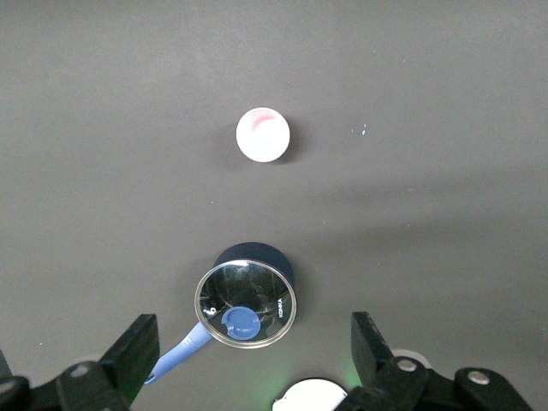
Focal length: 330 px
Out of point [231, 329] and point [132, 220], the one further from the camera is point [132, 220].
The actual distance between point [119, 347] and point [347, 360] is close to 65 cm.
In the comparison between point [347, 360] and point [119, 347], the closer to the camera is point [119, 347].
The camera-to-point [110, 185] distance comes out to 60 cm.
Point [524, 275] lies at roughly 60 cm from the camera.
